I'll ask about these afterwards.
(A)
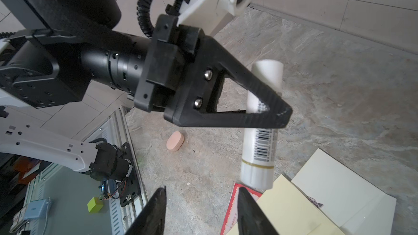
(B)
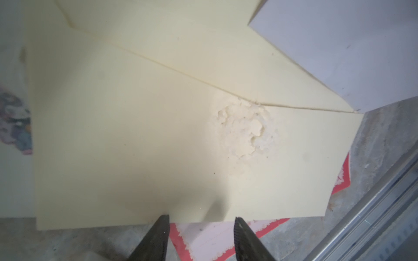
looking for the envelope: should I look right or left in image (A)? right
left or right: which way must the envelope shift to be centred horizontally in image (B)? right
